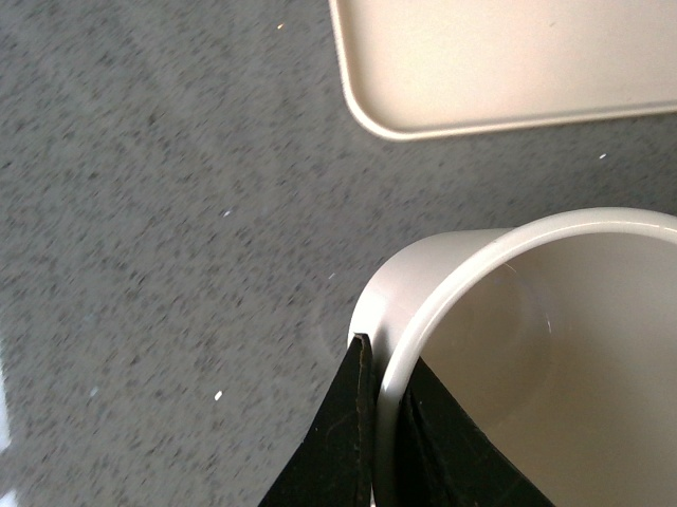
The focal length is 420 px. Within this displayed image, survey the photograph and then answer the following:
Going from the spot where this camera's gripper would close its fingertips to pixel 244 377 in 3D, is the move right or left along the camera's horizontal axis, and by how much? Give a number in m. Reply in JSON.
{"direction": "left", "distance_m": 0.058}

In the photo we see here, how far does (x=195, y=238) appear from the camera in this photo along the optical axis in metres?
0.226

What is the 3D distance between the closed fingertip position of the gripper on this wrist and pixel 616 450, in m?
0.089

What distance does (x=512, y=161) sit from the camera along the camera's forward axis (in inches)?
10.04

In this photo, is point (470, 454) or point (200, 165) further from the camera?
point (200, 165)

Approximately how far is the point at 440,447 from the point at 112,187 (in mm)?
219

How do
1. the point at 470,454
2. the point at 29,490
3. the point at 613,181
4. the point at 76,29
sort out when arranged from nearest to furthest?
the point at 470,454, the point at 29,490, the point at 76,29, the point at 613,181

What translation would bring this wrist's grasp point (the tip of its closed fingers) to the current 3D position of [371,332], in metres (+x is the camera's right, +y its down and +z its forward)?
(0.000, -0.003, 0.008)

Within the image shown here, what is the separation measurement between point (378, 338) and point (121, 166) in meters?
0.192

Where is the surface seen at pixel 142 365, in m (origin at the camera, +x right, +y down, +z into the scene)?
(-0.100, 0.055, 0.216)

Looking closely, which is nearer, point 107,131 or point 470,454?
point 470,454

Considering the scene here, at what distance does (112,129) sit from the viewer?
0.228 metres

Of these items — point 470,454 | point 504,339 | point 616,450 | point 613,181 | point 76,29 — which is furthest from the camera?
point 613,181

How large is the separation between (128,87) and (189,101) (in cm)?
3.4

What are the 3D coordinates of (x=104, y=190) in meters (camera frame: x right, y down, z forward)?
(-0.124, -0.037, 0.223)

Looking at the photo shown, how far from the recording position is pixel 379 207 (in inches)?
9.49

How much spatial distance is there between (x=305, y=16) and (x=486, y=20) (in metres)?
0.113

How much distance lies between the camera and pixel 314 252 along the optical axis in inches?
9.20

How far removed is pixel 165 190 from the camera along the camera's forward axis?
0.227 metres

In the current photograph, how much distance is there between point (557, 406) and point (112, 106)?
0.844 feet

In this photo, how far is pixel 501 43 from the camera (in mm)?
261

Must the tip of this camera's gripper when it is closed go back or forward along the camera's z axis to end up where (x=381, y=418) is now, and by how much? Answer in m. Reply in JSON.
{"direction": "back", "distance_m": 0.022}

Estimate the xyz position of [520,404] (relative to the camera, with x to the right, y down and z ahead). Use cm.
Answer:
(7.1, 5.6, 16.2)

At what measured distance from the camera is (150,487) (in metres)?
0.211

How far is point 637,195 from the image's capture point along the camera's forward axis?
10.34 inches

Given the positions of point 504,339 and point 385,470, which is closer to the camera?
point 385,470

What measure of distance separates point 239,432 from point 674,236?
0.205m
